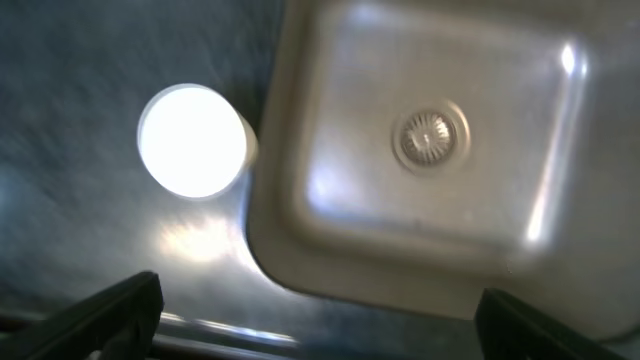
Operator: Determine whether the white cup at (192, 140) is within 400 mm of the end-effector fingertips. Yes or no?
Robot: Yes
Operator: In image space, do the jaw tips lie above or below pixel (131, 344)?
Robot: Above
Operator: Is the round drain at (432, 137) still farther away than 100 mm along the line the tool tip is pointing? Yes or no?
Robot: Yes
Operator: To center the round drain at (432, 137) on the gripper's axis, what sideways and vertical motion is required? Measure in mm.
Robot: Right 103 mm, then down 34 mm
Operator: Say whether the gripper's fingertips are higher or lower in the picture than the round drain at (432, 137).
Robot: Lower
